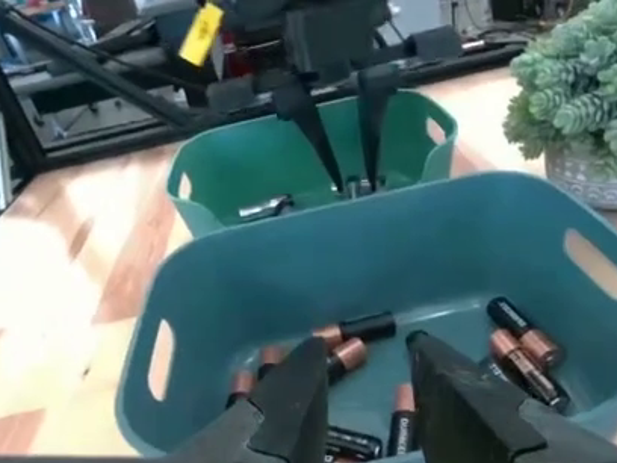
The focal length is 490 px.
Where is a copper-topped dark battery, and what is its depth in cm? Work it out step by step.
Pixel: (510, 318)
Endpoints: (489, 301), (557, 363)
Apparent size = sqrt((557 - 489)^2 + (363 - 301)^2) = 92 px
Actual size: about 4.9 cm
Depth = focal length * actual size / apparent size = 490 * 4.9 / 92 = 26.1 cm
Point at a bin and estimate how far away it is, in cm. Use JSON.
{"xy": [419, 250], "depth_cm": 27.7}
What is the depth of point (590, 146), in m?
0.300
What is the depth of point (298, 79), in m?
0.339
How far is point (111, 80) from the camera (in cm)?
64.1
